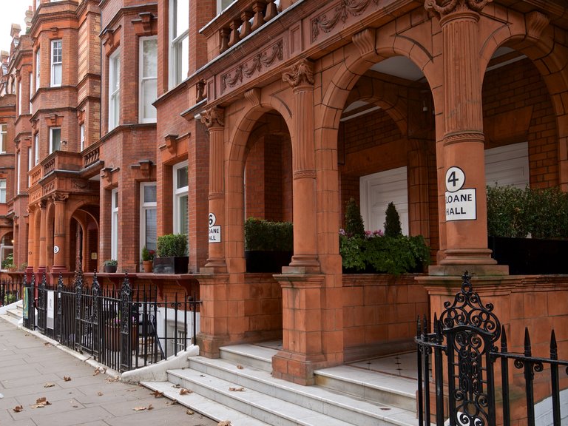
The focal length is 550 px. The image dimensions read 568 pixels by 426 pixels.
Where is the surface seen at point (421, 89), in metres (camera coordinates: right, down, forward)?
(2.25, -2.03, 9.22)

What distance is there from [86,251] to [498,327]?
70.2ft

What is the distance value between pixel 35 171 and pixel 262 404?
64.7 feet

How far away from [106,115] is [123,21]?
10.7 feet

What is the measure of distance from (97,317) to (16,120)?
75.2ft

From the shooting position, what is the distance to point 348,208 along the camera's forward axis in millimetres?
8947

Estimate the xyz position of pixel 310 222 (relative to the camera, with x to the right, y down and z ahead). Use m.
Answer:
(0.35, 0.12, 7.29)

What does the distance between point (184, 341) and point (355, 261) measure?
3.76 meters

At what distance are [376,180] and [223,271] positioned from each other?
13.4 ft

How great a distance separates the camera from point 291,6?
7533mm

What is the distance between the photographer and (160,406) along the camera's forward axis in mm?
7294

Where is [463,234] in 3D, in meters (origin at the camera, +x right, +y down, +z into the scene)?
(1.62, 0.20, 5.12)

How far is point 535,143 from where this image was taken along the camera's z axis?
7.98 metres

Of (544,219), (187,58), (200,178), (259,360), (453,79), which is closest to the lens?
(453,79)

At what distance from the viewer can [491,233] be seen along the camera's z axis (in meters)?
6.15

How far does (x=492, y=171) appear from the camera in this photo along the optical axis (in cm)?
906

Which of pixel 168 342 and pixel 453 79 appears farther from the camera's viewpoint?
pixel 168 342

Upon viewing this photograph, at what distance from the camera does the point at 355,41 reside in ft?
22.1

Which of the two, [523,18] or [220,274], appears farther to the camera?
[220,274]

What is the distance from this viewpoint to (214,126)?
9.39 metres

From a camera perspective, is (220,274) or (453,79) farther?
(220,274)

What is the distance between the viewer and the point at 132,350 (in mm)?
9608

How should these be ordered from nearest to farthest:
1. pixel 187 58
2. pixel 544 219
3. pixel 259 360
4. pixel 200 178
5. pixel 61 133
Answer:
pixel 544 219 → pixel 259 360 → pixel 200 178 → pixel 187 58 → pixel 61 133
